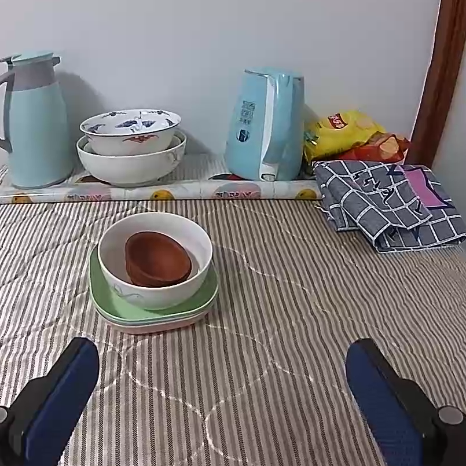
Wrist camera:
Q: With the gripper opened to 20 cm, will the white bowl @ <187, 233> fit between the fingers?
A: Yes
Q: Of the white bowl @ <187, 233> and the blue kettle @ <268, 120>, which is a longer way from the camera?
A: The blue kettle is deeper.
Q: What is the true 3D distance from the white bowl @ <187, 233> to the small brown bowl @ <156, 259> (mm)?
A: The distance is about 49 mm.
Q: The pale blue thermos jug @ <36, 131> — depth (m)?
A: About 0.525 m.
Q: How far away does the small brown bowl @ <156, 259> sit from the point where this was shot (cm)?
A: That's 38.5 cm.
